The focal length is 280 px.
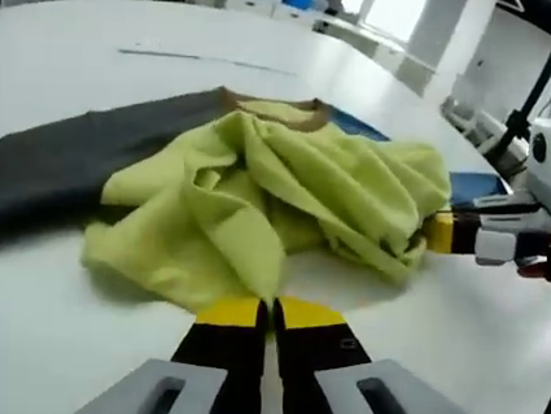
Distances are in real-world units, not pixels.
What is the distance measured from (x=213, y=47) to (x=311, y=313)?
17.60 inches

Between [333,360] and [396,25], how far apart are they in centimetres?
570.1

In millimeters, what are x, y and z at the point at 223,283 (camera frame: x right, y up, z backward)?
(-25, -38, -130)

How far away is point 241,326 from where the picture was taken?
0.091 meters

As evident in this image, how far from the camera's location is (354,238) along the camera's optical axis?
15.2cm

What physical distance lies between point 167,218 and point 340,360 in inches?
3.85

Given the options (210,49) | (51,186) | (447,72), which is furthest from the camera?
(447,72)

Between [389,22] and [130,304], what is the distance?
583.2cm

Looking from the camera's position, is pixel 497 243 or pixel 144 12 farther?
pixel 144 12

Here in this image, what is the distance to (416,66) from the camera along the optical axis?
9.899 ft

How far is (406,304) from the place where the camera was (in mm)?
161

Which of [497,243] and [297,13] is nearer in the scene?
[497,243]

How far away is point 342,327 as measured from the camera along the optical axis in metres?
0.089

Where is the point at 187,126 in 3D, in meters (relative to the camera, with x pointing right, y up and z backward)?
(-0.074, 0.066, -0.214)

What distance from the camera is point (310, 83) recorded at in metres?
0.401

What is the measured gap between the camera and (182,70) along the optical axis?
0.300 m

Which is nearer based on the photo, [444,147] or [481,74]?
[444,147]

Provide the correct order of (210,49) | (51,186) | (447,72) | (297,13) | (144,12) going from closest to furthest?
(51,186) < (210,49) < (144,12) < (297,13) < (447,72)

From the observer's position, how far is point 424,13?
303.5 cm

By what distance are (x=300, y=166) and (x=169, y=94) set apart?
0.182m

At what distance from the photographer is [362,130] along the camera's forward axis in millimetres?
316

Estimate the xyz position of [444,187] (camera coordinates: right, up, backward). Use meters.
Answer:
(0.125, 0.012, -0.177)

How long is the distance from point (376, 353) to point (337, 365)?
8.2cm
